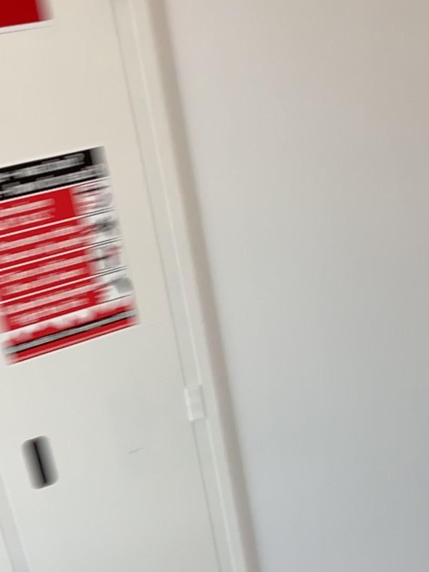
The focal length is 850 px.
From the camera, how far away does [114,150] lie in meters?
1.29

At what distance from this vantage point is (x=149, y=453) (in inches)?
56.8

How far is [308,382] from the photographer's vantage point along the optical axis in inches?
62.3

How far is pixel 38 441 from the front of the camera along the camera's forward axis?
1.34 metres

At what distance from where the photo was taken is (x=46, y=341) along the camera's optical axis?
1.31 metres

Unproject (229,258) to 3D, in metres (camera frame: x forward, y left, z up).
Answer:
(1.44, -0.03, 0.05)

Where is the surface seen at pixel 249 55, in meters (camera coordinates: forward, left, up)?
(1.37, -0.06, 0.37)

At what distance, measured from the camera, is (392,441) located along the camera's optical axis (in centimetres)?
172

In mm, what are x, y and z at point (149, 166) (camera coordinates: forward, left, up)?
(1326, 99, 183)

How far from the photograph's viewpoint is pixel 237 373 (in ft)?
4.93

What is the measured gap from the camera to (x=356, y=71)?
1.47m

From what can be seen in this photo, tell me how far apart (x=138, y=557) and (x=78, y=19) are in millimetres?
889

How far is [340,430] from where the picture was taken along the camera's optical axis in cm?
164

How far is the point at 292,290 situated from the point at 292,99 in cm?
33
